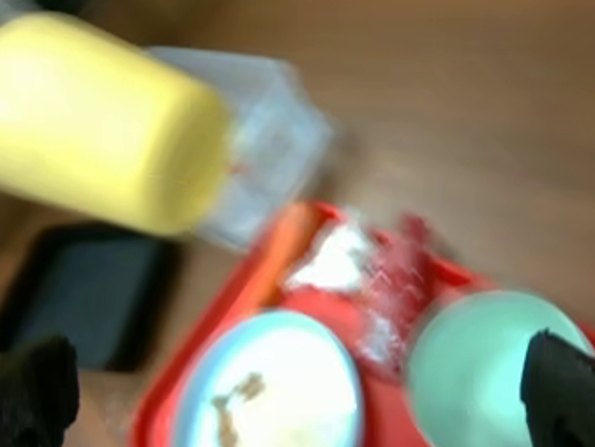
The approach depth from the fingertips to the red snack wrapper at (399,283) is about 30.5 centimetres.
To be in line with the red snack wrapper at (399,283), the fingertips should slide 8.0 centimetres right.
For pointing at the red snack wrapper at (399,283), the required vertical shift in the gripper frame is down.
